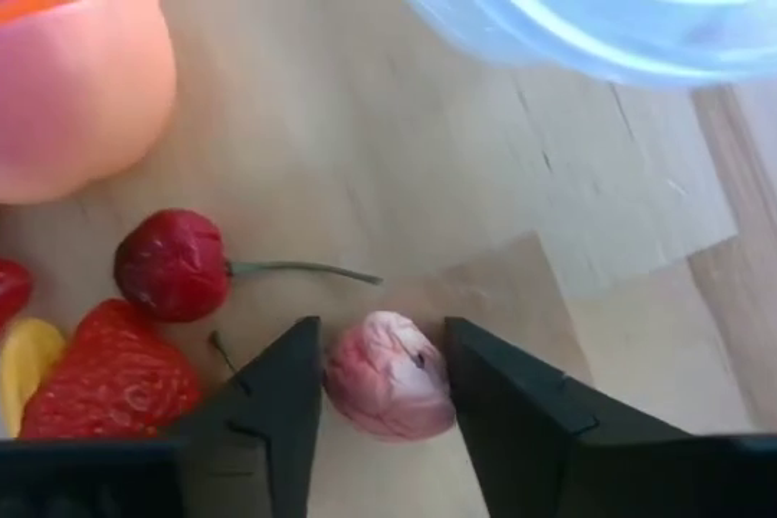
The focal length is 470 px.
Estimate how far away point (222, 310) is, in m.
0.110
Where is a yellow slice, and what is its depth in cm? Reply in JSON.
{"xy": [33, 340], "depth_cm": 10.1}
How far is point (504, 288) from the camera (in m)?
0.110
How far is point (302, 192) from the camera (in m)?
0.107
